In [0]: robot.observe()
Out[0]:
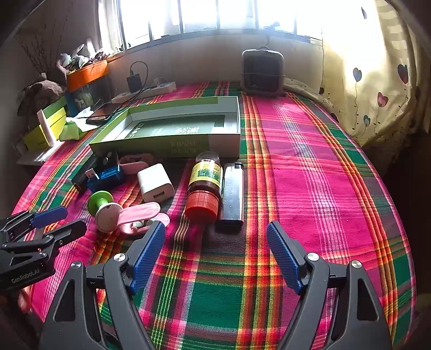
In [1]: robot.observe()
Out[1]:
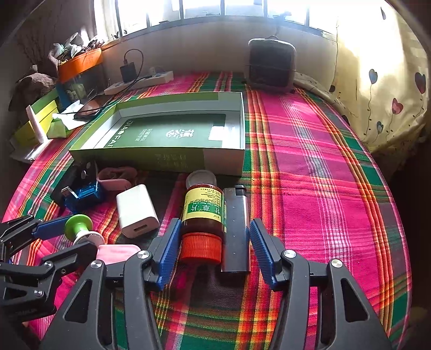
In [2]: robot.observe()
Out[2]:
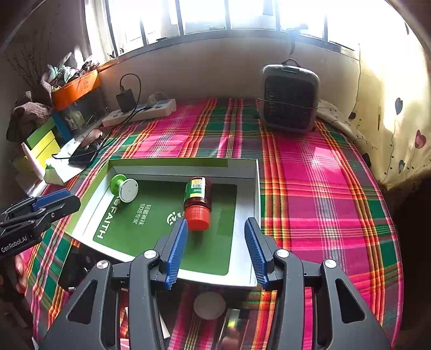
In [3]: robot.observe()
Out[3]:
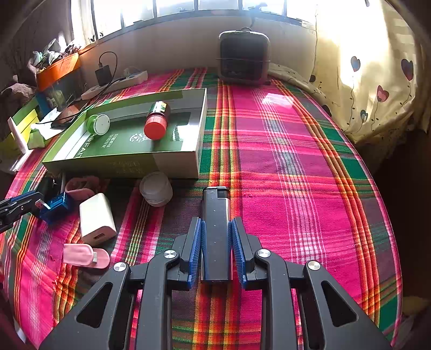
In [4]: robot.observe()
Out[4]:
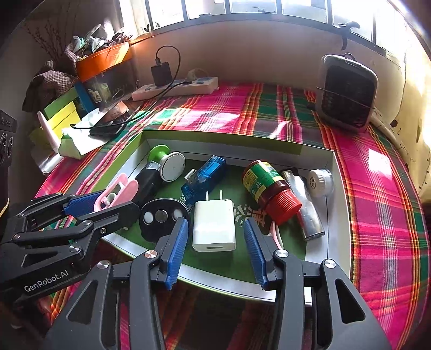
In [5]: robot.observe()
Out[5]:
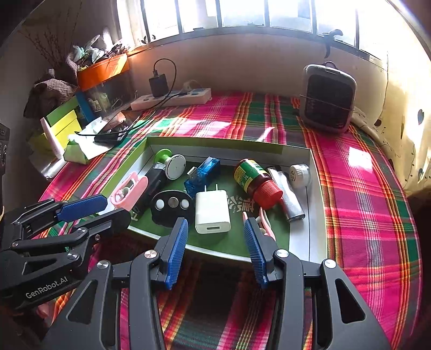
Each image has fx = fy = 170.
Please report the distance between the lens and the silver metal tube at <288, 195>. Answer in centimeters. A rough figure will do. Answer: I'd estimate 17 cm.
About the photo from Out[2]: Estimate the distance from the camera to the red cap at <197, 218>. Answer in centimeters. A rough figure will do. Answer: About 16 cm.
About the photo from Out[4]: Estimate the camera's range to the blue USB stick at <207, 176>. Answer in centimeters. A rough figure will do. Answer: It's about 16 cm away.
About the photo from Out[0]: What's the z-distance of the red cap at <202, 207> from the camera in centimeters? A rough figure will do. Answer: The red cap at <202, 207> sits about 13 cm away.
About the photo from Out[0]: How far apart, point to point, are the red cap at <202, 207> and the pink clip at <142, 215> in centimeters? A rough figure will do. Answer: Somewhere around 5 cm.
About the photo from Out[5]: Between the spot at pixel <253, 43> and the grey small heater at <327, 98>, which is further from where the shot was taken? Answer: The spot at pixel <253, 43> sits farther back.
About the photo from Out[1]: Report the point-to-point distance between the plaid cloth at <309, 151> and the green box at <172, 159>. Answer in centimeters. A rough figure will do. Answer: That's roughly 17 cm.
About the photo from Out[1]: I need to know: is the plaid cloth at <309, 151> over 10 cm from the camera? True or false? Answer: True.
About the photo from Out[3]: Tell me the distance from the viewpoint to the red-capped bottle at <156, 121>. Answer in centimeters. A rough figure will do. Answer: Approximately 18 cm.
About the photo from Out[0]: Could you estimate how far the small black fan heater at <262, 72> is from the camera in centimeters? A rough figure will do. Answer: Close to 35 cm.
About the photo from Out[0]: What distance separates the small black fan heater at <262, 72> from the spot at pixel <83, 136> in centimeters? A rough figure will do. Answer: It's about 51 cm.
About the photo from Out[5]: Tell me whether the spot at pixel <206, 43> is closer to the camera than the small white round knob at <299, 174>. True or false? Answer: False.
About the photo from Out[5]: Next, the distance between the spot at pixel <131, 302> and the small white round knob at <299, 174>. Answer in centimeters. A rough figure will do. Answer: About 19 cm apart.
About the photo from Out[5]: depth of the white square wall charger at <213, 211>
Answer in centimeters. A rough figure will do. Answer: I'd estimate 16 cm.
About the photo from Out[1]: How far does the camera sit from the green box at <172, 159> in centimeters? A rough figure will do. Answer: 16 cm, roughly.
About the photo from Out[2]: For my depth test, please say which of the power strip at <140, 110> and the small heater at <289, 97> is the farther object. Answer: The power strip is the more distant one.
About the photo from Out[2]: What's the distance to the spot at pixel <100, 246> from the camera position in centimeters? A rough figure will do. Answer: 17 cm, roughly.
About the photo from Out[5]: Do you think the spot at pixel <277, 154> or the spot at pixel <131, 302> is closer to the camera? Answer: The spot at pixel <131, 302>, it seems.
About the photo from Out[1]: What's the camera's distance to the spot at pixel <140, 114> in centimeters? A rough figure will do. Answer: I'd say 28 cm.
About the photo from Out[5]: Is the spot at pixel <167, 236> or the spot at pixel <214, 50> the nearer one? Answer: Going with the spot at pixel <167, 236>.
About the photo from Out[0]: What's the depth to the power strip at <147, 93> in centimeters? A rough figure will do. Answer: Its depth is about 49 cm.
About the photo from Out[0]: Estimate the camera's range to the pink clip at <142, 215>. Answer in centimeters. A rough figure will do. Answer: The pink clip at <142, 215> sits about 13 cm away.
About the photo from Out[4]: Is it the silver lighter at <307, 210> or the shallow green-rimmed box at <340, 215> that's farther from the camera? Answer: The farther one is the silver lighter.
